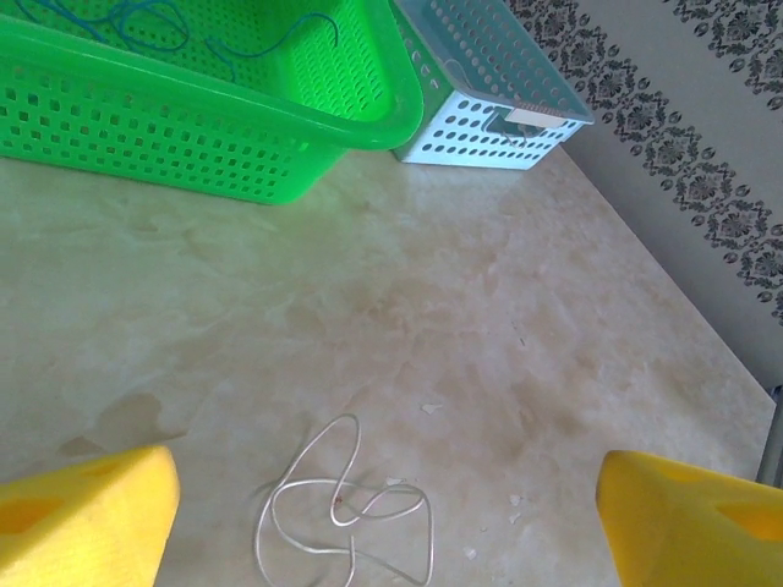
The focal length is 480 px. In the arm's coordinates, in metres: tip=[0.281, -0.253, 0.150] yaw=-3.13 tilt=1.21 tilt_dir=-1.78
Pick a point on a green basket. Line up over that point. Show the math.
Green basket: pixel (155, 116)
Where the gripper would land: (206, 577)
Offset right in the image ≈ -0.079 m
Offset up in the image ≈ 0.160 m
Image right, in the arm's axes = (cos(yaw), sin(yaw)) = (cos(-3.13), sin(-3.13)) = (-1.000, -0.012)
Image up, in the arm's axes = (-sin(yaw), cos(yaw)) = (0.012, -1.000)
Move = offset right × image right + offset up × image up = -0.079 × (-1.000, -0.012) + 0.160 × (0.012, -1.000) = (0.081, -0.159) m
Target = tip + move = (0.281, -0.253) + (0.081, -0.159) = (0.362, -0.412) m
Length of the move = √(0.081² + (-0.159)²) = 0.178 m
Lined up to begin with (within 0.02 m)? 0.178 ≥ 0.02, so no
